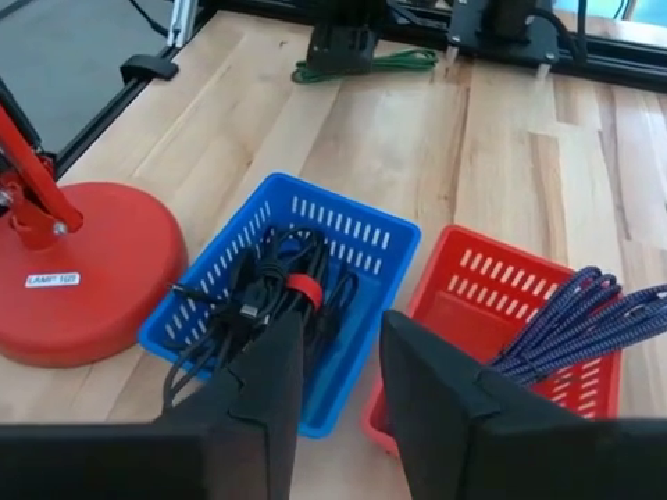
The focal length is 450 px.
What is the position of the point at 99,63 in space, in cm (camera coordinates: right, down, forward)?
(-102.3, -81.7, 188.8)

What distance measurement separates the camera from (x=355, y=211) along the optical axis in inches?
12.10

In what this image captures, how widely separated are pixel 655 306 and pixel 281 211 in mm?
230

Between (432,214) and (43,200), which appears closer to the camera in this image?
(43,200)

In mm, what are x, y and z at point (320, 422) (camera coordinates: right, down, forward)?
(-7, 86, 222)

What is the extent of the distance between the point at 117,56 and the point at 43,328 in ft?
6.745

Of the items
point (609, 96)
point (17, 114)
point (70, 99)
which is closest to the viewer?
point (17, 114)

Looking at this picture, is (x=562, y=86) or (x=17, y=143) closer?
(x=17, y=143)

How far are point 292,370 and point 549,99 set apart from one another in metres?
0.536

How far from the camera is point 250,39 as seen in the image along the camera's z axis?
0.541 metres

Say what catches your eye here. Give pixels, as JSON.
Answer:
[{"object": "cable", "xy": [403, 61]}]

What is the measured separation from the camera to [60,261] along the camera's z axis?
0.289m

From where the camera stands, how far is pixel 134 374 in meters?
0.274

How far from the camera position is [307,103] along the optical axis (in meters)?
0.470

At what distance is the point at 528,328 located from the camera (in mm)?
269

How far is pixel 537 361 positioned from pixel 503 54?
40.7 cm

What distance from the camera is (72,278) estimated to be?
28.2cm

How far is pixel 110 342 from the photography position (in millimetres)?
271
